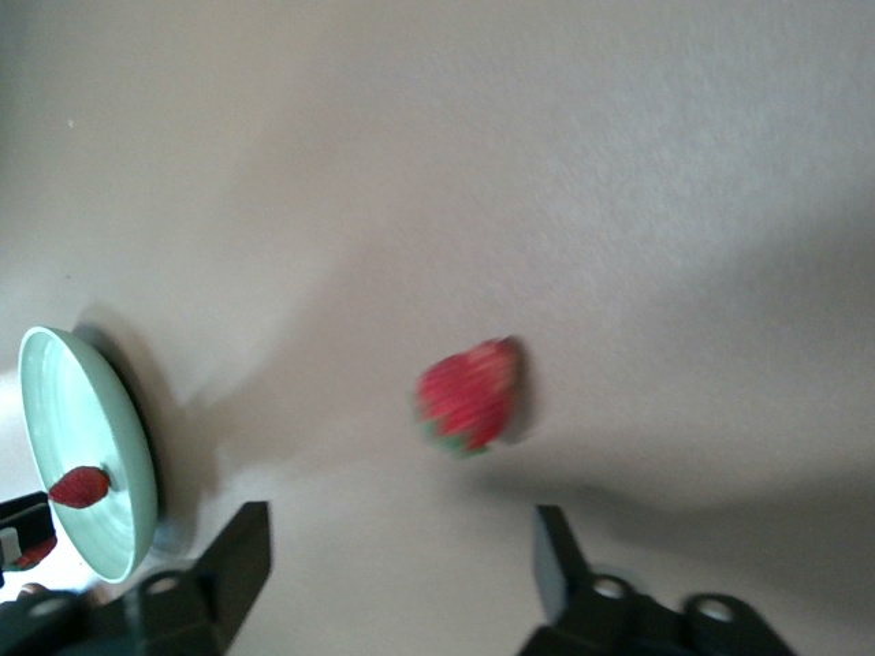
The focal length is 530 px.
Measured only along the gripper's pointing direction, how far away from the fingertips is the pale mint-green plate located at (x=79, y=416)?
Options: 108.9 cm | 53.7 cm | 26.5 cm
Answer: 26.5 cm
Compute the lateral displacement of the red strawberry located at (x=84, y=485) from the center of the fingertips.
Options: 26.1 cm right | 26.1 cm left
Answer: 26.1 cm left
Would you say the pale mint-green plate is left or right of the gripper?
Options: right | left
Answer: left
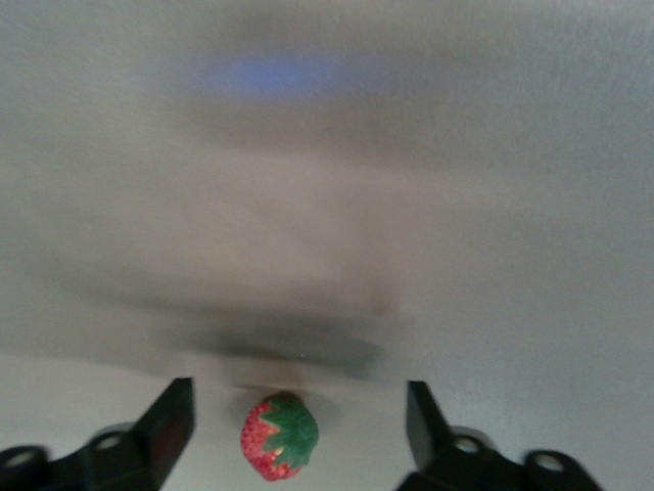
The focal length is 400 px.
Compute the lateral displacement of the strawberry from the center of the fingertips. In centimetres, please.
Answer: 0.9 cm left
